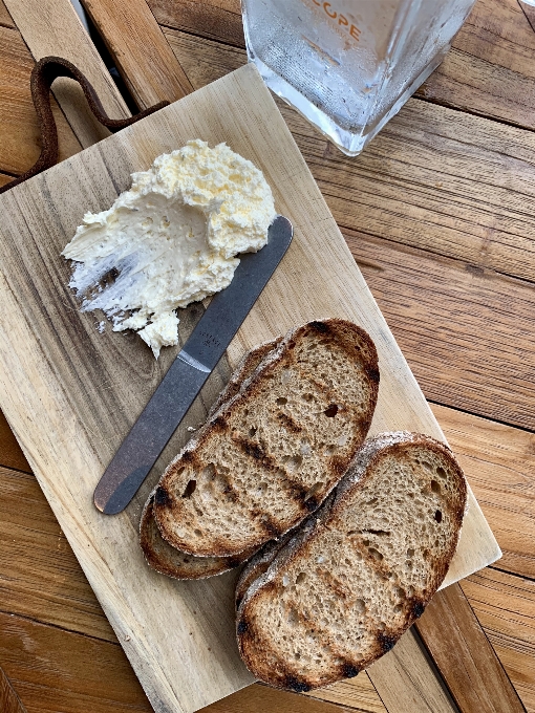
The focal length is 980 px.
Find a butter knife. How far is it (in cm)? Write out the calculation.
Location: (190, 371)
Opposite edges: (102, 512), (286, 218)
Apparent size = sqrt((286 - 102)**2 + (512 - 218)**2) = 347 px
Actual size ~ 17.2 cm
Distance = focal length * actual size / apparent size = 980 * 17.2 / 347 = 48.6 cm
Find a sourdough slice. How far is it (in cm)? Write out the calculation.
Location: (355, 566)
Opposite edges: (262, 679), (449, 451)
Apparent size = sqrt((449 - 262)**2 + (679 - 451)**2) = 295 px
Actual size ~ 14.4 cm
Distance = focal length * actual size / apparent size = 980 * 14.4 / 295 = 47.8 cm
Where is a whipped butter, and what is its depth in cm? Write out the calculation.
Location: (171, 238)
Opposite edges: (83, 309), (253, 165)
Apparent size = sqrt((253 - 83)**2 + (309 - 165)**2) = 223 px
Actual size ~ 10.9 cm
Distance = focal length * actual size / apparent size = 980 * 10.9 / 223 = 47.9 cm
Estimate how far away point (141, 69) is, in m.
0.511
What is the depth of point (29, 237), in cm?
49.0
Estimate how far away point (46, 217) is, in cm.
49.1
